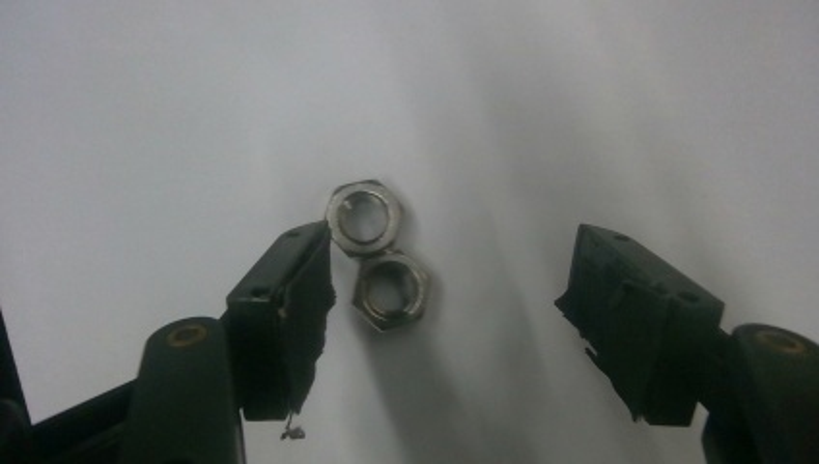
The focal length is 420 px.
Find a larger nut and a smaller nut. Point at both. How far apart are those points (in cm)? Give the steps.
Larger nut: at (366, 213), depth ≈ 12.9 cm
Smaller nut: at (391, 296), depth ≈ 12.7 cm
Difference across the image ≈ 2.6 cm
Depth difference = 12.9 - 12.7 = 0.2 cm
Straight-line distance = √(difference across the image² + depth difference²) = √(2.6² + 0.2²) = 2.6 cm
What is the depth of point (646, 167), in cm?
13.3
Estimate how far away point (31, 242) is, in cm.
12.9
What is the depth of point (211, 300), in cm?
12.7
